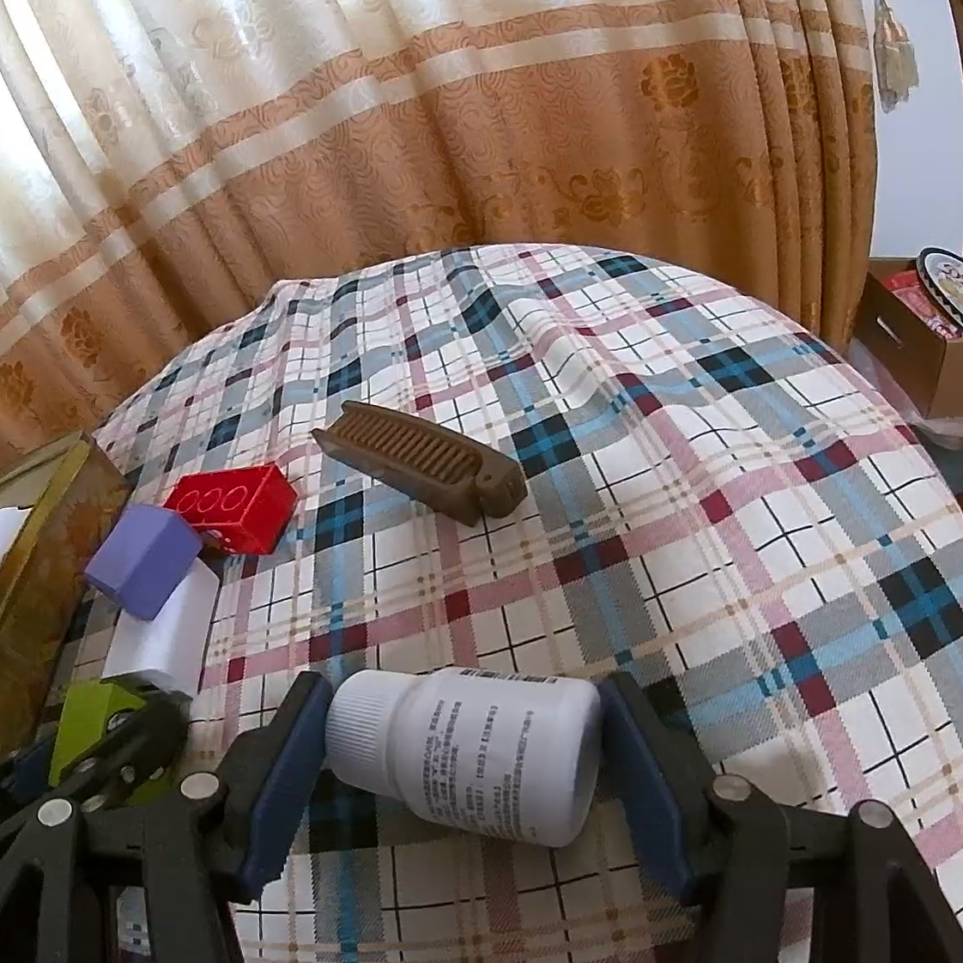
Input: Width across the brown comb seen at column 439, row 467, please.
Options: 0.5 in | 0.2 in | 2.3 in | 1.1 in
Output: 1.1 in
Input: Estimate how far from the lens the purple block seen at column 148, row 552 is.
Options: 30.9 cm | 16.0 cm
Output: 16.0 cm
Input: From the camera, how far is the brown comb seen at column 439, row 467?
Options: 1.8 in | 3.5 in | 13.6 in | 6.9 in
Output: 6.9 in
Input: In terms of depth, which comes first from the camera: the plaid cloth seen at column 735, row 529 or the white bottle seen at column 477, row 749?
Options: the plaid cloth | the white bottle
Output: the white bottle
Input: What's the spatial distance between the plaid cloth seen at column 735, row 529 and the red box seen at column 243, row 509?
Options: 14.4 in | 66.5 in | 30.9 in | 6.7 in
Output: 6.7 in
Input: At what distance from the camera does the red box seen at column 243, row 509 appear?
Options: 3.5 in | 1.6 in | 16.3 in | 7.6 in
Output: 7.6 in
